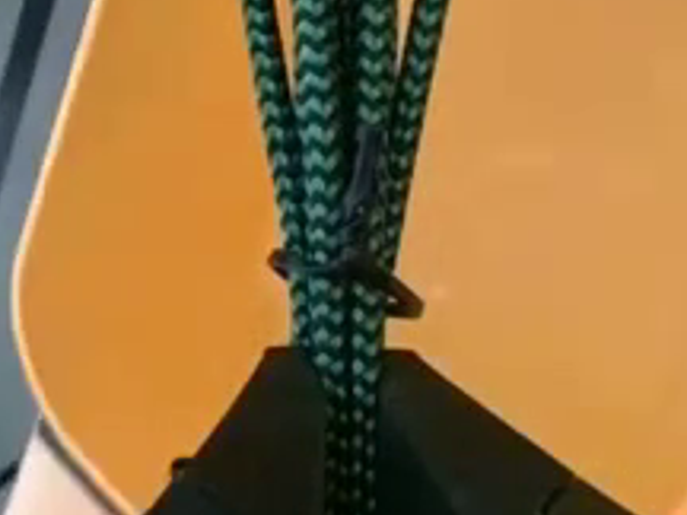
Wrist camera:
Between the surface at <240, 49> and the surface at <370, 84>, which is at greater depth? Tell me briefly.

the surface at <240, 49>

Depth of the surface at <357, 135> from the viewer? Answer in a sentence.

I'd say 10.3 centimeters.

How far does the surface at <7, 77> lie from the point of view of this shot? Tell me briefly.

Around 163.3 centimeters.

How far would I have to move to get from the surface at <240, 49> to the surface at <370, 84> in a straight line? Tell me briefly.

Somewhere around 11.9 centimeters.

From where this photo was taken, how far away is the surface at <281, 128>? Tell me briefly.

10.8 centimeters, roughly.

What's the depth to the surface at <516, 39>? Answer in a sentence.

The depth is 23.6 centimeters.

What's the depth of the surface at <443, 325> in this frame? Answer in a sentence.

Its depth is about 25.8 centimeters.

